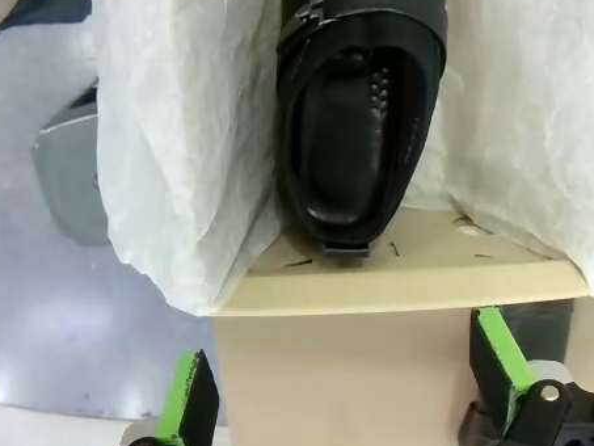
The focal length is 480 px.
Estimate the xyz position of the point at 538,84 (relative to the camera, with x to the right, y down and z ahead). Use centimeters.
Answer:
(12.7, -7.1, 22.0)

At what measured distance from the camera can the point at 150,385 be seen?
5.261 ft

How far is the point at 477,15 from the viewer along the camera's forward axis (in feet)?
0.808

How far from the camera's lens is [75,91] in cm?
114.0

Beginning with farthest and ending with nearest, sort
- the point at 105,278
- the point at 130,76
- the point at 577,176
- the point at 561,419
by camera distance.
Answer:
the point at 105,278 > the point at 577,176 > the point at 130,76 > the point at 561,419

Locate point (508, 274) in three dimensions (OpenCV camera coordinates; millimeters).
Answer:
(112, 27, 235)

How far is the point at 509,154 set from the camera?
25.3 centimetres

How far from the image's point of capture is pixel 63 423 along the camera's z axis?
1715mm

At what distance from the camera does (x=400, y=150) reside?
22.3 centimetres

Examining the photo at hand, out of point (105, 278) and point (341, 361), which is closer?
point (341, 361)

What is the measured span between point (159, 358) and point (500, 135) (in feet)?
4.943

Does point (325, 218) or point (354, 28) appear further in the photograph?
point (325, 218)

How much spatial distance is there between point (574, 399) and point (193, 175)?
160mm

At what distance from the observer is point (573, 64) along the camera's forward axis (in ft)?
0.637

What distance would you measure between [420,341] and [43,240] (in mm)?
1306

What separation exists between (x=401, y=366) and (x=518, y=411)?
0.320 meters

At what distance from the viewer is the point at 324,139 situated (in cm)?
21.8

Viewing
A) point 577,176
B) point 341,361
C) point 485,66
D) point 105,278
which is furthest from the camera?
point 105,278

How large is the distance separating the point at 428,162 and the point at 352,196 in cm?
11.0

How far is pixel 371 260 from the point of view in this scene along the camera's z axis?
0.831 ft

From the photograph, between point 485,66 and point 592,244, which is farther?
point 485,66

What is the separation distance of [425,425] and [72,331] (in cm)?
140.6

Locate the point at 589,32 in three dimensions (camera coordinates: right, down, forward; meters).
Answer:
(0.138, -0.087, 0.180)
